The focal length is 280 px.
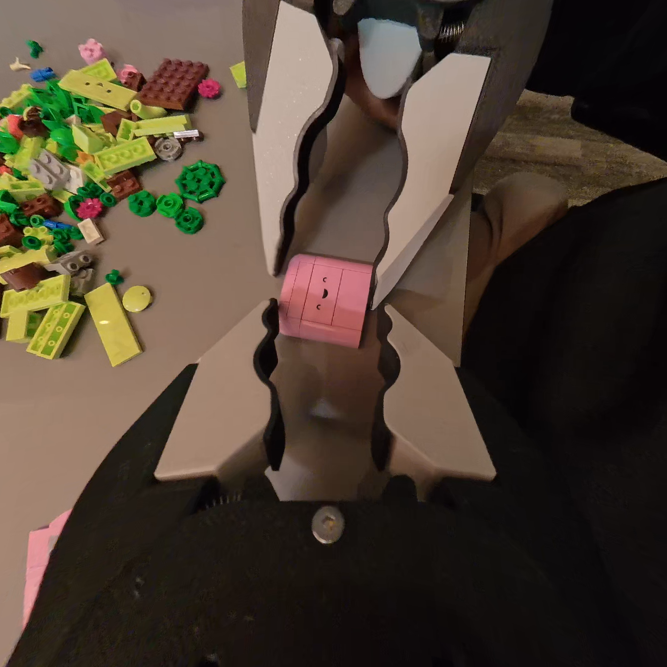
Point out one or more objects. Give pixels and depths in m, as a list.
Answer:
- table (167, 320): 0.159 m

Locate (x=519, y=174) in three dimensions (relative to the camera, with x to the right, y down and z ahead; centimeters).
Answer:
(18.8, -16.0, 28.3)

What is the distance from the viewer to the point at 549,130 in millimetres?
1026

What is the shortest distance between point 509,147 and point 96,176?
1.285 m

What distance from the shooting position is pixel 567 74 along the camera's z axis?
179 millimetres

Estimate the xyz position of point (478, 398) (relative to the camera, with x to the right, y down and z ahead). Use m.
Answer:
(0.042, 0.019, 0.081)

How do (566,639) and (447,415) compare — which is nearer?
(566,639)

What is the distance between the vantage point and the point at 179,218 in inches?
6.68

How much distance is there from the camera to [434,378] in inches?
3.45

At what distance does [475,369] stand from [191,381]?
142 millimetres

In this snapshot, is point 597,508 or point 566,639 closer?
point 566,639

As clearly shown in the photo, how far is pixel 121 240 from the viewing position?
0.171m

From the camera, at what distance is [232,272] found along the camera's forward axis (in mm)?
164

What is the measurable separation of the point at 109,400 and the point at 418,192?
0.601 ft

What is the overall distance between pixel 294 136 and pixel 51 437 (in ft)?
0.624

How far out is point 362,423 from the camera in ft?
0.467

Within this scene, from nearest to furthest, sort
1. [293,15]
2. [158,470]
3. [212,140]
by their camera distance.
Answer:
[158,470] < [293,15] < [212,140]

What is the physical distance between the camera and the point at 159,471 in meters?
0.062
